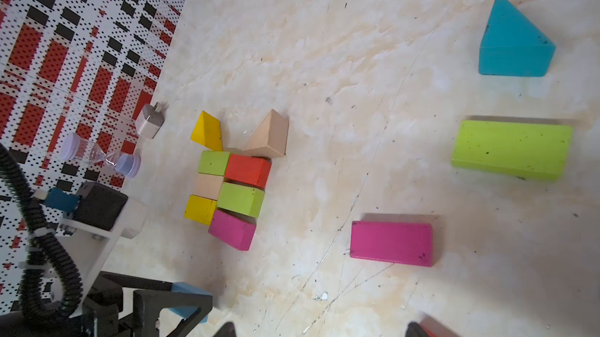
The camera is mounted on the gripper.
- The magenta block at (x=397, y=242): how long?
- 5.9 cm
